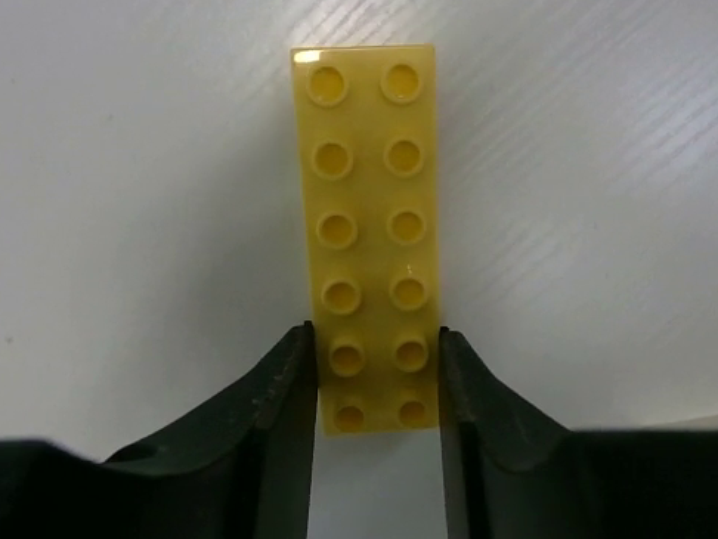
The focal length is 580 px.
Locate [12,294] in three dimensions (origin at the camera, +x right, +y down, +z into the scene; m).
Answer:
(-0.084, 0.006, 0.147)

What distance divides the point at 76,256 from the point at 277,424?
83mm

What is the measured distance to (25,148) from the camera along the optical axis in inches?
5.44

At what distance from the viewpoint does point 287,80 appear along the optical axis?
5.32 inches

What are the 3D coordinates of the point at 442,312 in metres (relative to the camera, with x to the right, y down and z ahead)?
(0.022, 0.011, 0.152)

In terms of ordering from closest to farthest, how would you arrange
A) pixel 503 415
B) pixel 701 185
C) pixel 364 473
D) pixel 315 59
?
pixel 503 415 → pixel 315 59 → pixel 701 185 → pixel 364 473

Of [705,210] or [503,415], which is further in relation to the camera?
[705,210]

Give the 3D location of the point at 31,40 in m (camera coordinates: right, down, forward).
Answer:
(-0.071, -0.050, 0.132)

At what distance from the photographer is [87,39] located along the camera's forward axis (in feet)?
0.433

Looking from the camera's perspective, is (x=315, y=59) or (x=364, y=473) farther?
(x=364, y=473)

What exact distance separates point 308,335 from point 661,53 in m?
0.109

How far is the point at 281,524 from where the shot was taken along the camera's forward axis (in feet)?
0.309

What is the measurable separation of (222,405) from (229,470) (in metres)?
0.027

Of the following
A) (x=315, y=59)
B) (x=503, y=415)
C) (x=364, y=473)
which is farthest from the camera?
(x=364, y=473)

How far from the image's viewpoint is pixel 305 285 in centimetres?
14.9

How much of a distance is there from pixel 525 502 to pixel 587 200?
114 mm

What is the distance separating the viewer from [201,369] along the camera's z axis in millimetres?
154

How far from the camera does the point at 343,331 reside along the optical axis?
0.140 m

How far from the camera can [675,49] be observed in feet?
0.441

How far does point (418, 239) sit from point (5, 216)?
0.098 m

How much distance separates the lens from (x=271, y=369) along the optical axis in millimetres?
111

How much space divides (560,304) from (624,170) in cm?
3.9

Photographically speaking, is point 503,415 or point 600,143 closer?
point 503,415
